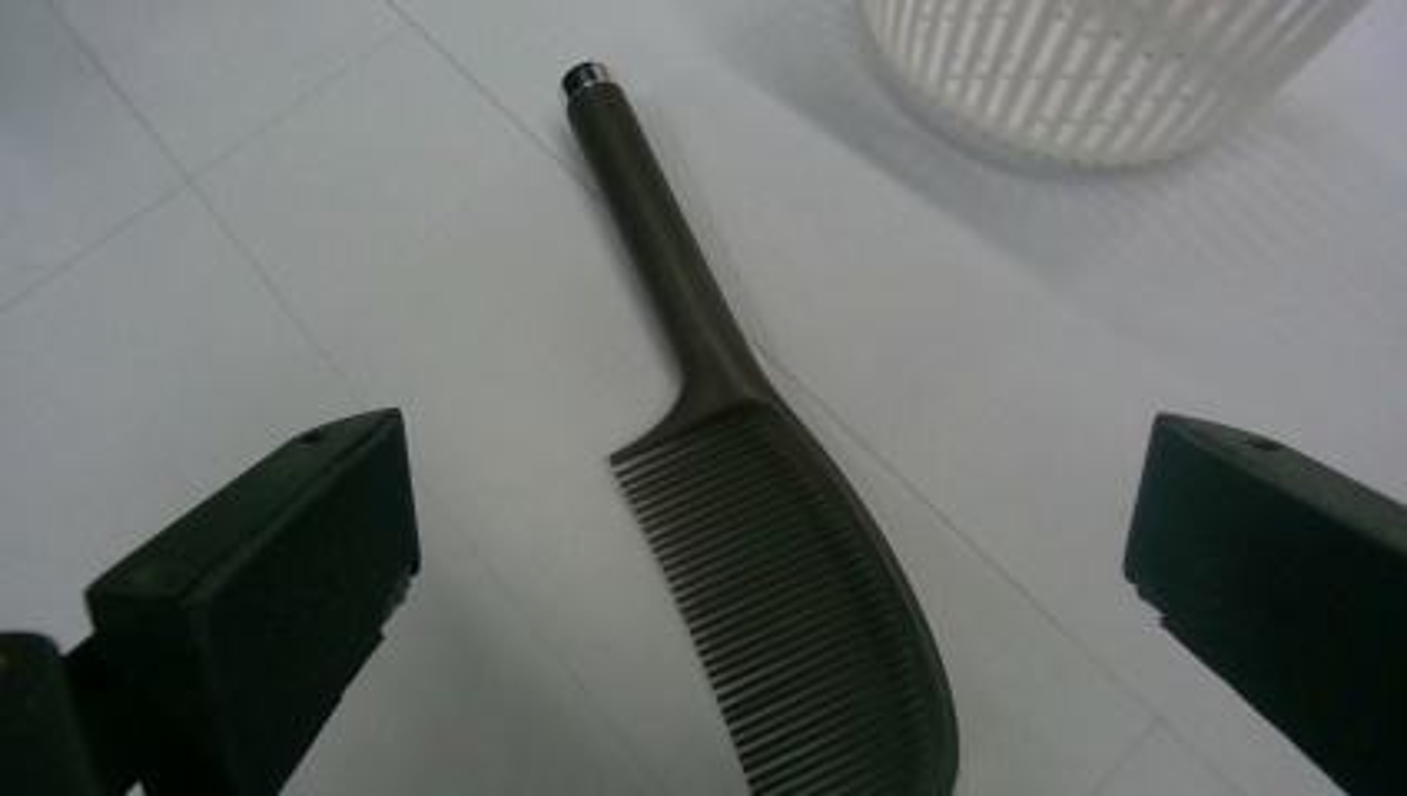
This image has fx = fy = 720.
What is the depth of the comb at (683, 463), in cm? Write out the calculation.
Real span ≈ 4.7 cm
Edges: (624, 489), (795, 416)
Span in the image = √((795 − 624)² + (489 − 416)²) = 186 px
Distance = focal length × real span ÷ span in the image = 720 × 4.7 ÷ 186 = 18.2 cm
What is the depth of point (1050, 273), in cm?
19.8
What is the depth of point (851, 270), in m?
0.204
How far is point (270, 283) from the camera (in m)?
0.221
